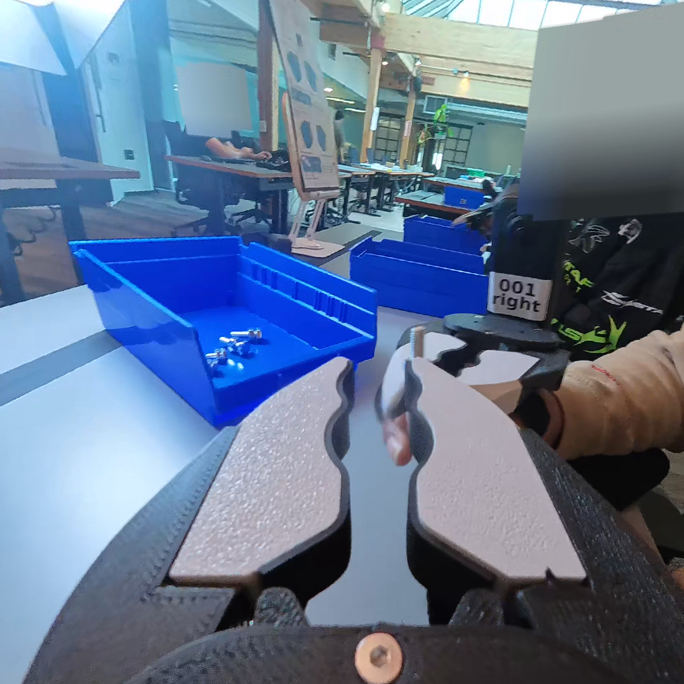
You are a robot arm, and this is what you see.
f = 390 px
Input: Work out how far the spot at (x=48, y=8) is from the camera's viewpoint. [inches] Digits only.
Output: 22
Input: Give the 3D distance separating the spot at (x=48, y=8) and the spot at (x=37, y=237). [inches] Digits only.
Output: 144
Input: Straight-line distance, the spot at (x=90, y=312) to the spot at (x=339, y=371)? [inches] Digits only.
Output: 22
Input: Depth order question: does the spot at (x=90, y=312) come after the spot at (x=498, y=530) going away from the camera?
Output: yep
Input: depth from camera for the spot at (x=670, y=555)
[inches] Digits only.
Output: 14
